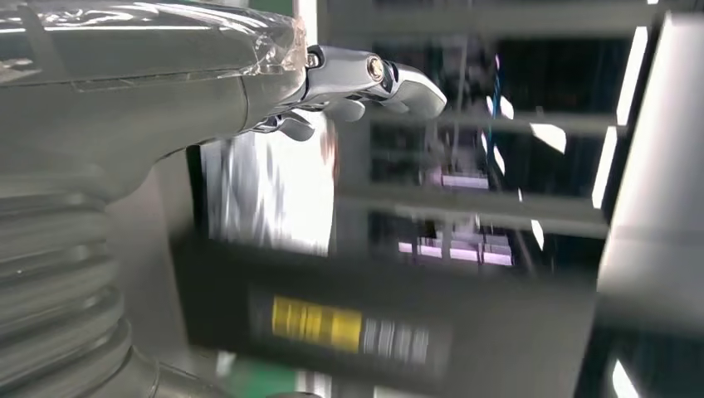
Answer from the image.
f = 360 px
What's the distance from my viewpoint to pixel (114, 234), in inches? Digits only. 11.1
